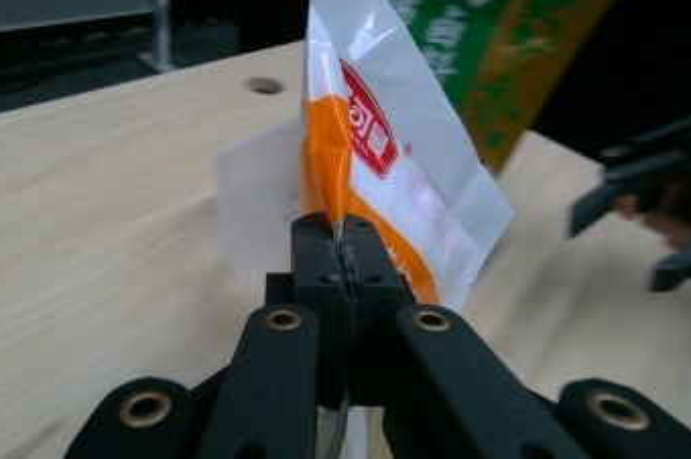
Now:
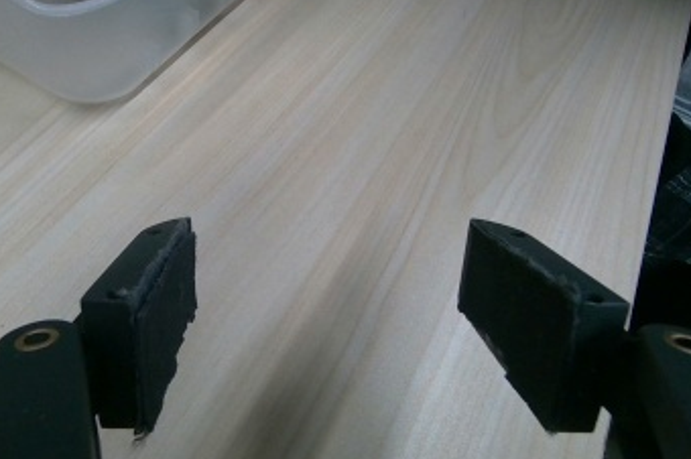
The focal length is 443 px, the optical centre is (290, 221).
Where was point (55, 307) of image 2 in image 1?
out of view
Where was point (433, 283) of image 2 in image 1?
out of view
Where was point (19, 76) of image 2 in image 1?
hidden
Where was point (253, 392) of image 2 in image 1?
out of view
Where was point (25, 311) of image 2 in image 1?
out of view
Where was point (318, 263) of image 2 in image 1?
out of view
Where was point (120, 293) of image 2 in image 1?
on the gripper
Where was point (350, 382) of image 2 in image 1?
out of view
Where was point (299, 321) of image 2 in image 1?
out of view
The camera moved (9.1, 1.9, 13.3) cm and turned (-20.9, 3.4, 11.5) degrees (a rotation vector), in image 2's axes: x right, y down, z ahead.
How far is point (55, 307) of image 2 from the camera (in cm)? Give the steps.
In image 1: out of view, so can't triangulate
Estimated depth: about 13.8 cm
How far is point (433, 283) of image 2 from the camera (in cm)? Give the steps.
In image 1: out of view, so can't triangulate
Estimated depth: about 15.6 cm
